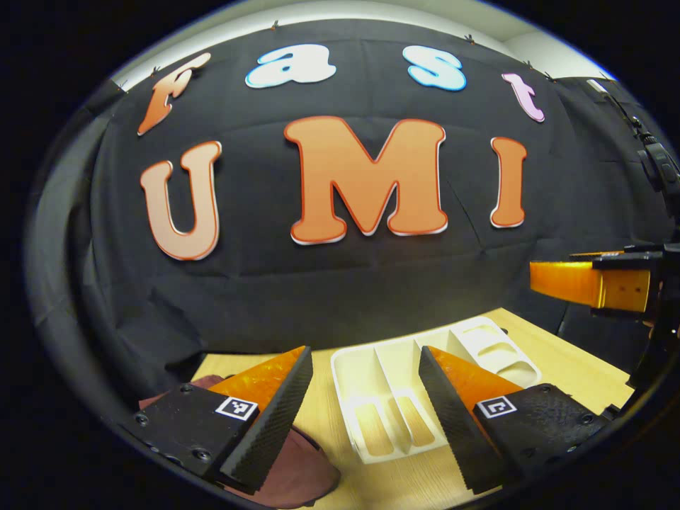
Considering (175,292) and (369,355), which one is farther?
(175,292)

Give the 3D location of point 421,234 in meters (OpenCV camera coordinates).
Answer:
(0.190, -0.055, 0.505)

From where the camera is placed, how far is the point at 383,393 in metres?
0.422

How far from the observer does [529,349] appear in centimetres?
45.5

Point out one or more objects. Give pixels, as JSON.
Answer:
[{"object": "table", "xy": [567, 368]}, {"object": "schoolbag", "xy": [294, 472]}]

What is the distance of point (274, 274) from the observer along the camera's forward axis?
510 mm

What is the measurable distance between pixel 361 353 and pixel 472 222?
1.459 feet

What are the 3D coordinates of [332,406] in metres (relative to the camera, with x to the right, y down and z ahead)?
(-0.027, 0.400, 0.417)

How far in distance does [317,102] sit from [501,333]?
68.2cm

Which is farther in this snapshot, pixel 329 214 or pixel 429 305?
pixel 429 305

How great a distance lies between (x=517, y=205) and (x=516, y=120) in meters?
0.322

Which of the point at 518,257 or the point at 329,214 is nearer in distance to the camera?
the point at 329,214

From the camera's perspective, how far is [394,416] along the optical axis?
35.9 centimetres

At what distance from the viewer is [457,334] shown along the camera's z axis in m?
0.382

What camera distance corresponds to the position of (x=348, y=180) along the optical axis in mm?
438

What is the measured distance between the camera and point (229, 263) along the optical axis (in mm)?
492

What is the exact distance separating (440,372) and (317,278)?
0.441m

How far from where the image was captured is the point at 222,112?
378mm
